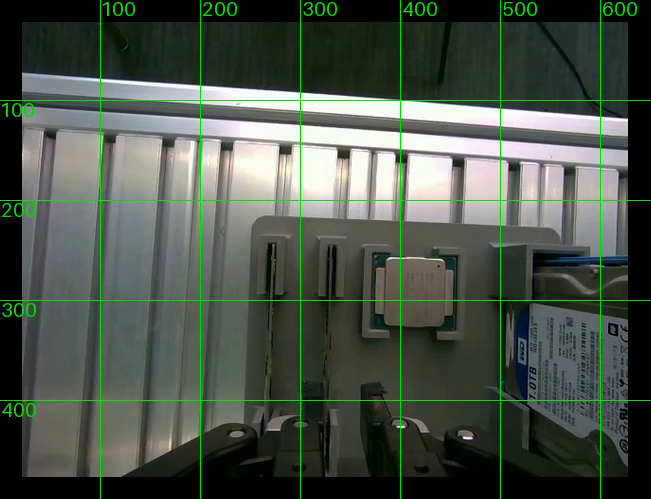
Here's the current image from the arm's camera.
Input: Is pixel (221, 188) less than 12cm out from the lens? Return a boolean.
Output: False
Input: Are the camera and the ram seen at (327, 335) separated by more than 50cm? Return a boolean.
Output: False
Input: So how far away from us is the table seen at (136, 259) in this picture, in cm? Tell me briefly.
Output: Depth: 25.0cm.
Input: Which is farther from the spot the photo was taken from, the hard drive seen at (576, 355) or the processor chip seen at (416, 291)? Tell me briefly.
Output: Farther: the processor chip
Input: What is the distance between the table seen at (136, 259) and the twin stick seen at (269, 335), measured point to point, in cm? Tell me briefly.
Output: Estimated: 10.6cm.
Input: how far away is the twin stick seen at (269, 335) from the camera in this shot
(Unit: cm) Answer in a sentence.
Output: I'd estimate 22.8cm.
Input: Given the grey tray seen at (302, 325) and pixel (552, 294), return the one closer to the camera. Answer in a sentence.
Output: I'd say pixel (552, 294).
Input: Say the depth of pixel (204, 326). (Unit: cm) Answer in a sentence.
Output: It's roughly 24.9cm from the lens.
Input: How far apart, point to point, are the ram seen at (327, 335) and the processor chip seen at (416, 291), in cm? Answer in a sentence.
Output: I get 6.1cm.
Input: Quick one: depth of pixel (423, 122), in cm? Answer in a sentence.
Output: It's roughly 25.9cm from the lens.
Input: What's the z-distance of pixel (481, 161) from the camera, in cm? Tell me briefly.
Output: Depth: 25.9cm.
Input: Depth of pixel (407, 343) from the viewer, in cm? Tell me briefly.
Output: Looks like 24.2cm.
